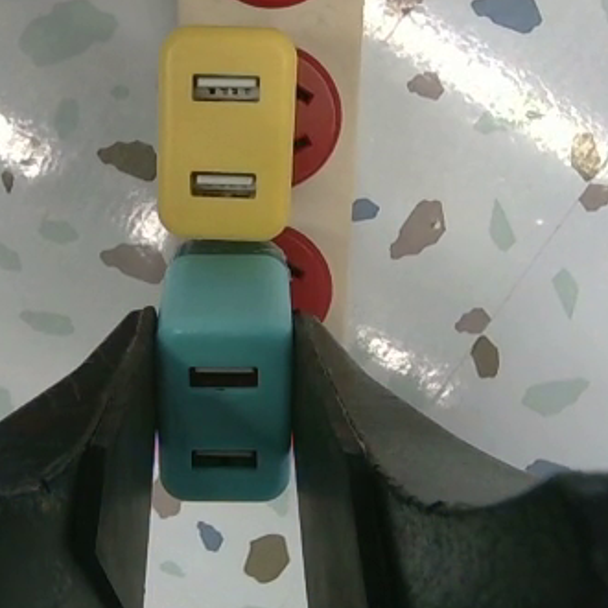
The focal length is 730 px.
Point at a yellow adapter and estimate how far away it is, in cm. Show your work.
Pixel: (227, 78)
Edges: (222, 238), (229, 28)
Size in pixels = √((229 − 222)² + (238 − 28)²) = 210 px
Actual size ≈ 3.9 cm
Distance = focal length × actual size / size in pixels = 730 × 3.9 / 210 = 13.6 cm
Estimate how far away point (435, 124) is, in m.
0.21
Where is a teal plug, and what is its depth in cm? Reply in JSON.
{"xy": [223, 334], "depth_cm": 12.7}
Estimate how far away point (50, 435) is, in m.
0.09
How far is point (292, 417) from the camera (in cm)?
12.8
